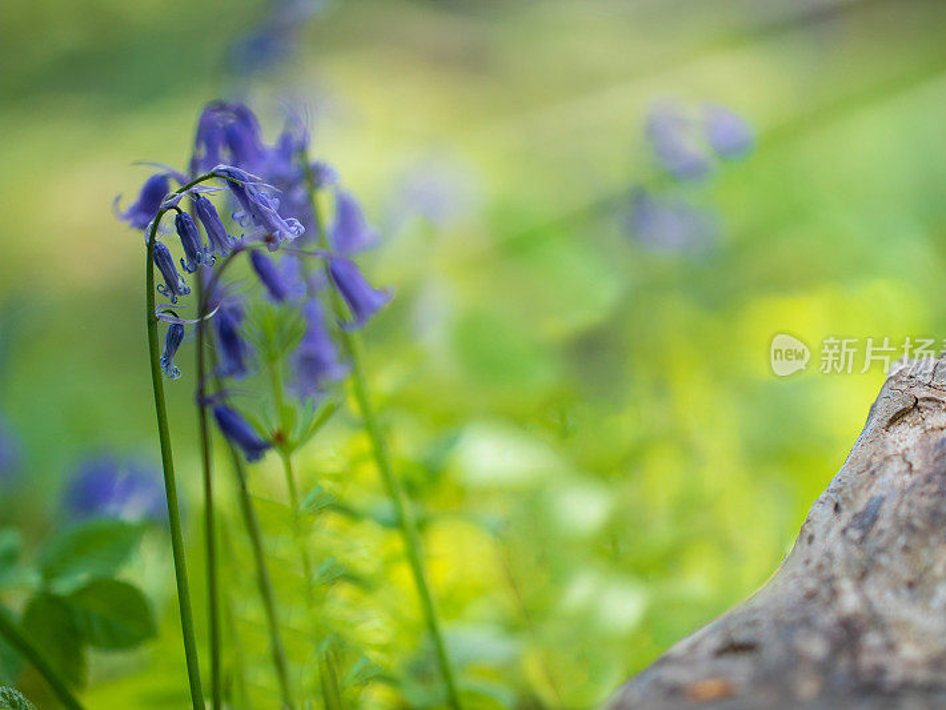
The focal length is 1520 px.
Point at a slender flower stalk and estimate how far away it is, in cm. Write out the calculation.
Location: (264, 578)
Endpoints: (235, 448), (293, 709)
Span in the image = sqrt((293 - 235)^2 + (709 - 448)^2) = 267 px
Real span: about 5.0 cm
Distance = focal length * real span / span in the image = 1520 * 5.0 / 267 = 28.5 cm
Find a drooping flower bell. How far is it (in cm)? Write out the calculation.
Location: (315, 355)
Endpoints: (313, 396), (316, 301)
Span in the image = sqrt((316 - 313)^2 + (396 - 301)^2) = 95 px
Real span: about 2.1 cm
Distance = focal length * real span / span in the image = 1520 * 2.1 / 95 = 33.6 cm
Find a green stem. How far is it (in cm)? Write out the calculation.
Location: (384, 462)
Endpoints: (300, 155), (456, 706)
Span in the image = sqrt((456 - 300)^2 + (706 - 155)^2) = 573 px
Real span: about 11.7 cm
Distance = focal length * real span / span in the image = 1520 * 11.7 / 573 = 31.0 cm
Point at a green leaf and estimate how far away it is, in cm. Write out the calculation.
Location: (89, 550)
Endpoints: (40, 568), (143, 530)
Span in the image = sqrt((143 - 40)^2 + (568 - 530)^2) = 110 px
Real span: about 2.2 cm
Distance = focal length * real span / span in the image = 1520 * 2.2 / 110 = 30.4 cm
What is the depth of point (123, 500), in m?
0.438
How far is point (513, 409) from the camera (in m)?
0.422
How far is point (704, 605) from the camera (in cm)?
36.7
